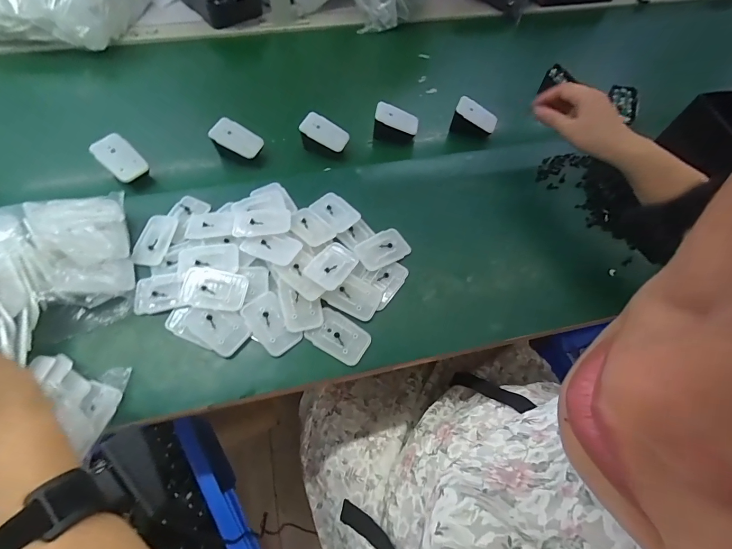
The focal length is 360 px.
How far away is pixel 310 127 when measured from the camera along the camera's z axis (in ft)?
1.696

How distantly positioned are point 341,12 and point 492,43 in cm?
30.6

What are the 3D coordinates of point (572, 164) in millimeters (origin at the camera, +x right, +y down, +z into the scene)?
(303, -162, 525)

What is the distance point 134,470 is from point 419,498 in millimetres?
267

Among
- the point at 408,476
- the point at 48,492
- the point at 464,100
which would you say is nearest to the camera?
the point at 48,492

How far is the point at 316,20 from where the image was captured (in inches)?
28.20

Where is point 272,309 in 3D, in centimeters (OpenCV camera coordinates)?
(-10.6, 3.9, 40.5)

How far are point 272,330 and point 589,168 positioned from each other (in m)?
0.493

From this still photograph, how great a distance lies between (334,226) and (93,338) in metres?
0.296

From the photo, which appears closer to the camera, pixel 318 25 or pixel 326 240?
pixel 326 240

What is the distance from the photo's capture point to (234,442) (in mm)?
880

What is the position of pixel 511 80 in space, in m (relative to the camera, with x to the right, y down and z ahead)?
(0.278, -0.370, 0.680)

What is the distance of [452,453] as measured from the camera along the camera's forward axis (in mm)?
368

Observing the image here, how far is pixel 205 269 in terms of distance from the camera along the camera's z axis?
1.354 ft

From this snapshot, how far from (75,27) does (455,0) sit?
0.701m

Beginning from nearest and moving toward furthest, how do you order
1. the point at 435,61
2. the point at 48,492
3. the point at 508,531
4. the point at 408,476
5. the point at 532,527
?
the point at 508,531 → the point at 532,527 → the point at 48,492 → the point at 408,476 → the point at 435,61

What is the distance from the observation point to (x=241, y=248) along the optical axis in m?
0.430

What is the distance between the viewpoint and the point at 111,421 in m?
0.350

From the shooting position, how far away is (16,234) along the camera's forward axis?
0.363 m

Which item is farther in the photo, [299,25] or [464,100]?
[299,25]

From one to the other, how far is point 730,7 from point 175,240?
1.083 meters

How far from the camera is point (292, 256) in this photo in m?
0.427

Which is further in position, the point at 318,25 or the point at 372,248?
the point at 318,25
